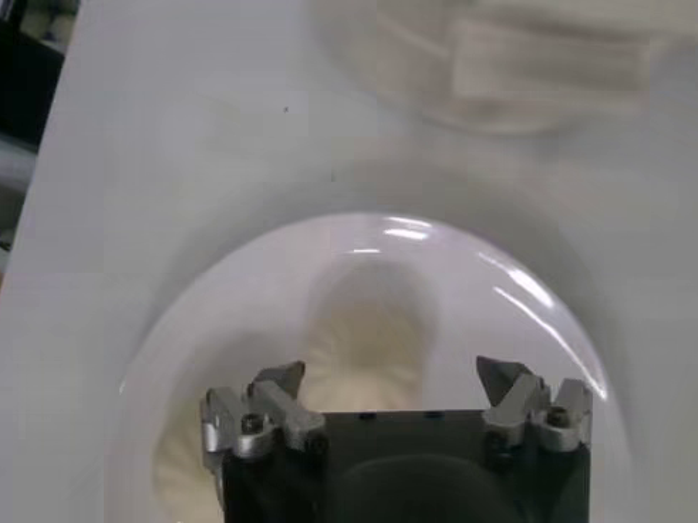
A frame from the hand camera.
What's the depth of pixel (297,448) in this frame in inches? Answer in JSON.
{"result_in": 5.9}
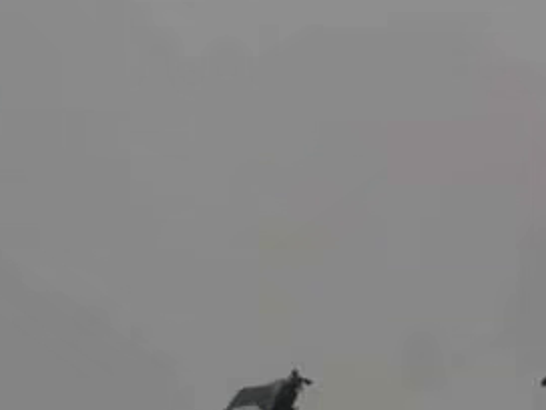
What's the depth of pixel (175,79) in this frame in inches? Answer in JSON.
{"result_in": 28.2}
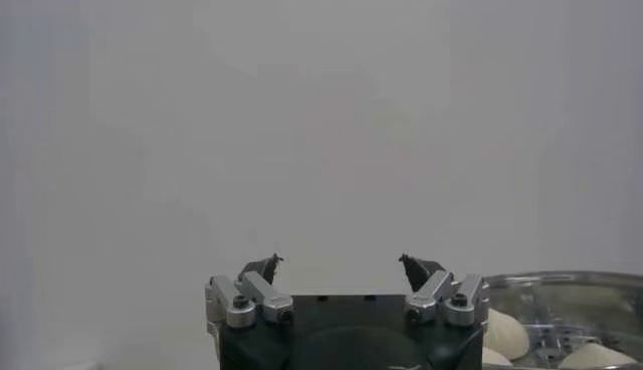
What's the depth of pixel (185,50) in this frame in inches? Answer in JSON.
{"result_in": 26.5}
